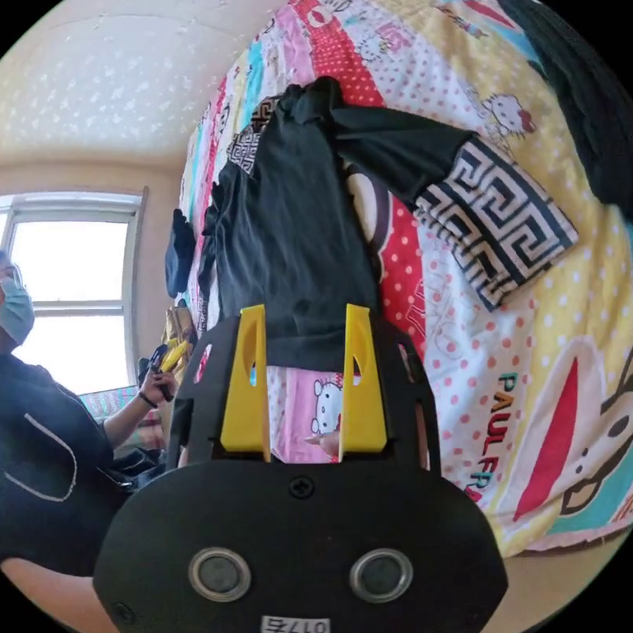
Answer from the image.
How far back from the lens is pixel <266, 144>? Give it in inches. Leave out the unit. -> 13.1
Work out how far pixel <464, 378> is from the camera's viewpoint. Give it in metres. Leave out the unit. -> 0.158
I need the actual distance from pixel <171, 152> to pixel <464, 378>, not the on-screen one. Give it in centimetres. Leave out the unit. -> 201.1
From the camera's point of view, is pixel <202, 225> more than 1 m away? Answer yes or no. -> no
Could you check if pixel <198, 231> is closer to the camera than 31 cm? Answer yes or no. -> no
